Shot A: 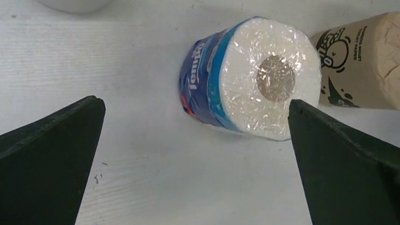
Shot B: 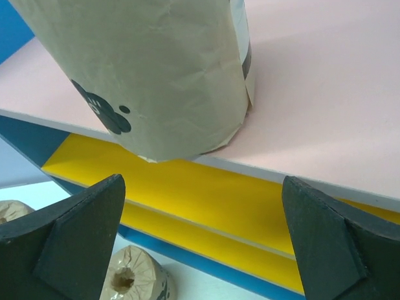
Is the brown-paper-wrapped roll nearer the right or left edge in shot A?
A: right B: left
A: right

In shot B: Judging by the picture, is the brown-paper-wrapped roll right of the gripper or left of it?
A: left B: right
A: left

